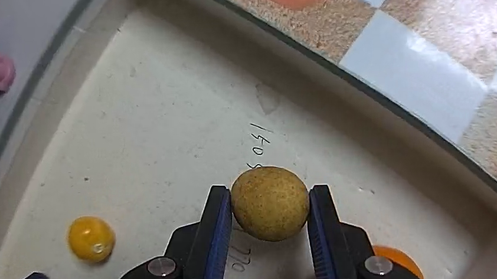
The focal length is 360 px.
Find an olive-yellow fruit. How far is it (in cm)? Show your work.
Position in the image: (268, 197)
Edges: (269, 167), (269, 240)
Apparent size = 240 − 167 = 73 px
Actual size ≈ 2.5 cm
Depth = focal length × actual size / apparent size = 360 × 2.5 / 73 = 12.3 cm
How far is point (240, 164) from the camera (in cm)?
15.3
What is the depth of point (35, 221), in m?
0.173
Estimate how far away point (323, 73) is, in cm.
13.1
